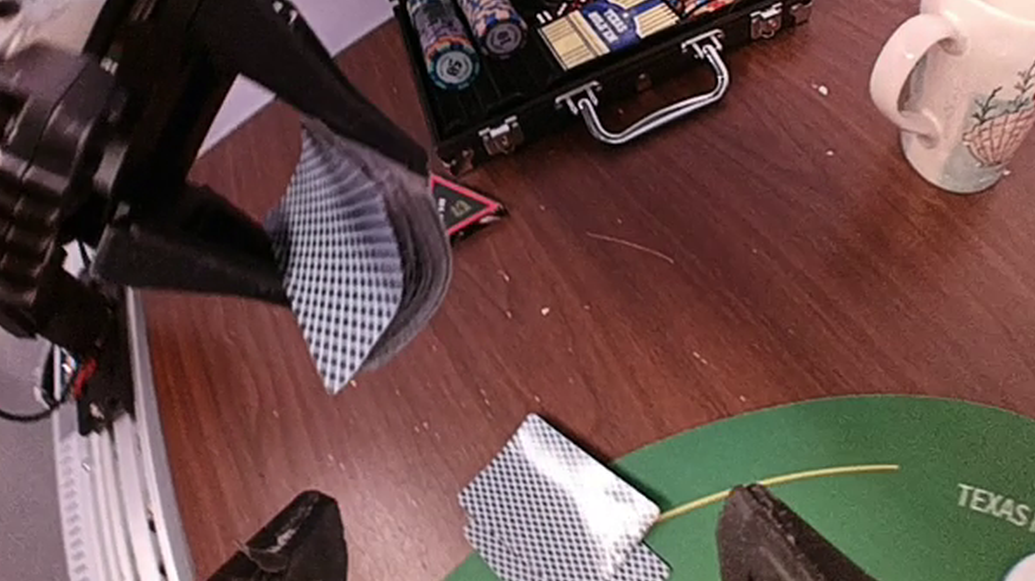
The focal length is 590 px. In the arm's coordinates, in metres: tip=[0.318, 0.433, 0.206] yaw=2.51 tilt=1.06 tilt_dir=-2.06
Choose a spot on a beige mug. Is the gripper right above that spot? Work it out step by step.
Beige mug: pixel (966, 75)
Where the gripper would land: (635, 556)
Offset right in the picture ≈ 0.194 m
Offset up in the picture ≈ 0.168 m
Picture right, in the arm's axes = (cos(yaw), sin(yaw)) = (cos(2.51), sin(2.51)) = (-0.807, 0.590)
Picture up, in the arm's axes = (-sin(yaw), cos(yaw)) = (-0.590, -0.807)
Move = offset right × picture right + offset up × picture up = 0.194 × (-0.807, 0.590) + 0.168 × (-0.590, -0.807) = (-0.256, -0.021) m
Goal = tip + move = (0.318, 0.433) + (-0.256, -0.021) = (0.062, 0.412) m
Distance to move = √((-0.256)² + (-0.021)²) = 0.257 m
Lined up (within 0.02 m)? 0.257 ≥ 0.02, so no
